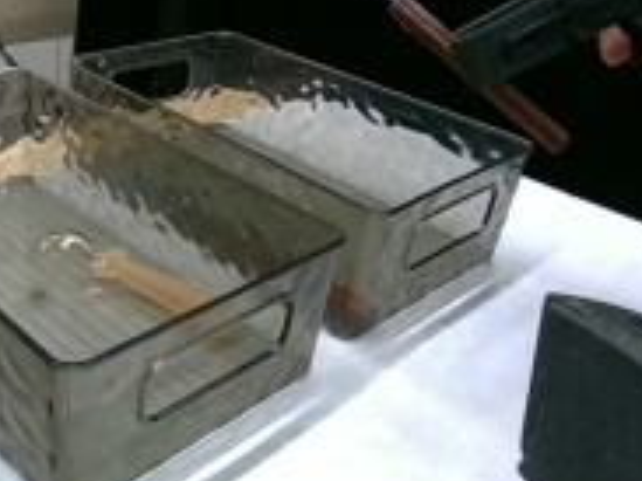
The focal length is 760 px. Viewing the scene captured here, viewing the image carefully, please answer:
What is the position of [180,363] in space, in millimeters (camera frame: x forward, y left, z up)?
(357, 67, -59)

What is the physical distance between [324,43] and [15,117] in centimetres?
71.3

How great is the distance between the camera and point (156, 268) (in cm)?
42.4

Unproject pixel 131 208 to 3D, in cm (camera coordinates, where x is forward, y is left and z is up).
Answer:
(43.5, 11.1, 1.9)

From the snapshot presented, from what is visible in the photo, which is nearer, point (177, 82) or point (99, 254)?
point (99, 254)

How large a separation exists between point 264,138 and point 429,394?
0.291 metres

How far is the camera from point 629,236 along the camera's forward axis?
0.570m

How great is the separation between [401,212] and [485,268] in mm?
139

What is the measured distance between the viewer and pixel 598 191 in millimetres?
930

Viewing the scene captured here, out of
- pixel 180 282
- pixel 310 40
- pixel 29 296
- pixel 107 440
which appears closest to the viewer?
pixel 107 440

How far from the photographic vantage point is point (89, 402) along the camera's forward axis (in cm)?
24.6

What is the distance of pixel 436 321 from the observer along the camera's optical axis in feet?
1.430

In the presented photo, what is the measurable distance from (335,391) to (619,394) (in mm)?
283

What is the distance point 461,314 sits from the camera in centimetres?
44.5

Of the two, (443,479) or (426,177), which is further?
(426,177)

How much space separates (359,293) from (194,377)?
9.5cm

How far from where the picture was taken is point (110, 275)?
40.8 cm

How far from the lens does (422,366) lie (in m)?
0.397

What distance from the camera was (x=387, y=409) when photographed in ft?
1.192

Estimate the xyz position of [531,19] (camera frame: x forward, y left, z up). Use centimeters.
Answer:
(33.5, -8.2, 8.9)

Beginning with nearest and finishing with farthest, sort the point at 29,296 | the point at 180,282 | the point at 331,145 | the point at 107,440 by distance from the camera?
the point at 107,440
the point at 29,296
the point at 180,282
the point at 331,145

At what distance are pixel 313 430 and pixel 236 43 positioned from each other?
35.2 centimetres

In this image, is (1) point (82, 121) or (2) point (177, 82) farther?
(2) point (177, 82)
